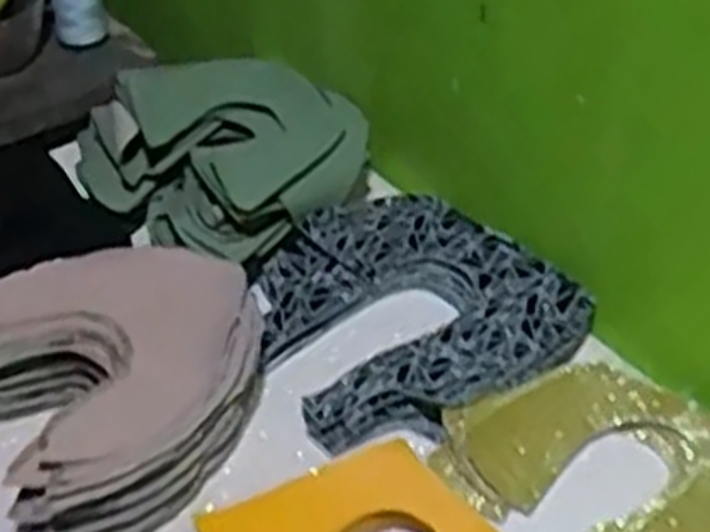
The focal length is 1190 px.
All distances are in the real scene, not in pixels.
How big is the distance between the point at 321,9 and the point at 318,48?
0.03 m

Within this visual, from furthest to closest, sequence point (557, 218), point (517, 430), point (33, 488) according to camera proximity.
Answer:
1. point (557, 218)
2. point (517, 430)
3. point (33, 488)

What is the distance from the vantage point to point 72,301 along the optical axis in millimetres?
705

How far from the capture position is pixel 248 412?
2.293 feet

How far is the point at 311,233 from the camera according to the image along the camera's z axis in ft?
2.56

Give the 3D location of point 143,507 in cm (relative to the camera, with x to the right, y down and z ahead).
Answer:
(-11.2, 12.8, 62.2)

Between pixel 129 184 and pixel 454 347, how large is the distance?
0.26 m

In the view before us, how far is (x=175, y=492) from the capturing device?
634mm

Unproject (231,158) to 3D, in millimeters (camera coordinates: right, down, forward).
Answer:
(-82, -71, 794)

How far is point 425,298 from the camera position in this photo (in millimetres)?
751

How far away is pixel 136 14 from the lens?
1135mm

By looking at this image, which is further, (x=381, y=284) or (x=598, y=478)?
(x=381, y=284)

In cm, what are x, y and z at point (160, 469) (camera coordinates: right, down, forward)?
(-10.3, 10.8, 62.1)

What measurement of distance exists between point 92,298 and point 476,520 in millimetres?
264

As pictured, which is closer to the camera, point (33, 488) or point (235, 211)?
point (33, 488)

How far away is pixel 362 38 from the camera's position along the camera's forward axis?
85.8cm

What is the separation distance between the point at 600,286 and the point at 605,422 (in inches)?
3.66

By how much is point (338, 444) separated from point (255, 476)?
5.7 centimetres

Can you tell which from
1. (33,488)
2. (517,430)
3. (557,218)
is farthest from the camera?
(557,218)

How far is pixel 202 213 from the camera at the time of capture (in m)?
0.77

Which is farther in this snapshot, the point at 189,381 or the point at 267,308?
the point at 267,308

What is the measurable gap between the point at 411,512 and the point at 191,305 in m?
0.18

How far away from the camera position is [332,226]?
0.78 metres
